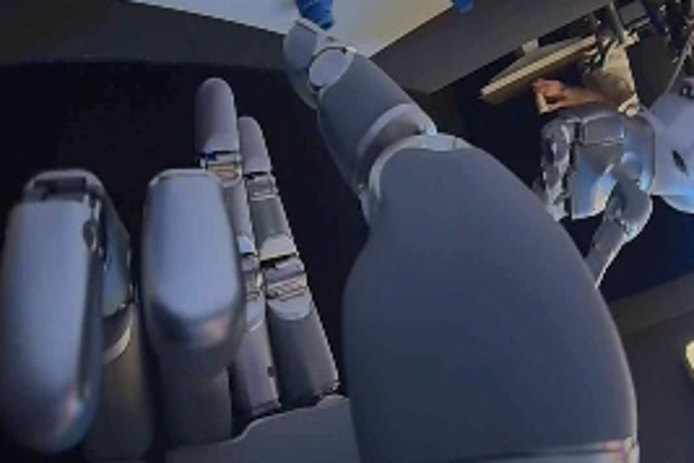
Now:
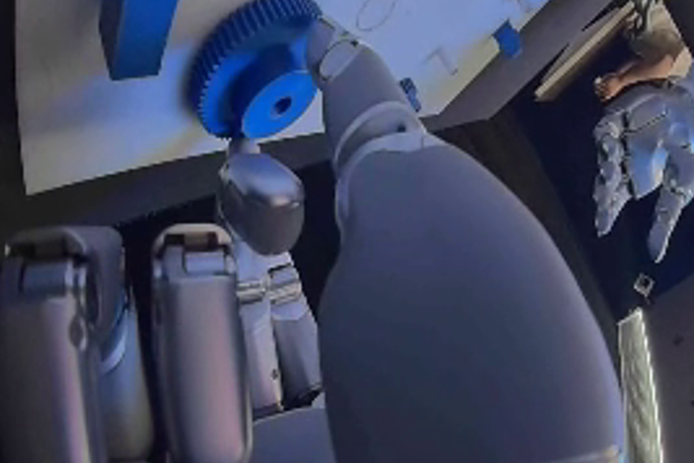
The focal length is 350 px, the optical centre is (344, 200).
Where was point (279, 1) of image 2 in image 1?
out of view
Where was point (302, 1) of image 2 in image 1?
out of view
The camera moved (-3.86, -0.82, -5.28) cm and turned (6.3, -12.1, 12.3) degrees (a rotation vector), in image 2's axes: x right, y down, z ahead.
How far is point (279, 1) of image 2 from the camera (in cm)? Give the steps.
Same point in image 1: out of view, so can't triangulate
Estimated depth ≈ 11.5 cm
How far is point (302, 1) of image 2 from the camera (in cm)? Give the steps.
Same point in image 1: out of view, so can't triangulate
Estimated depth ≈ 12.0 cm
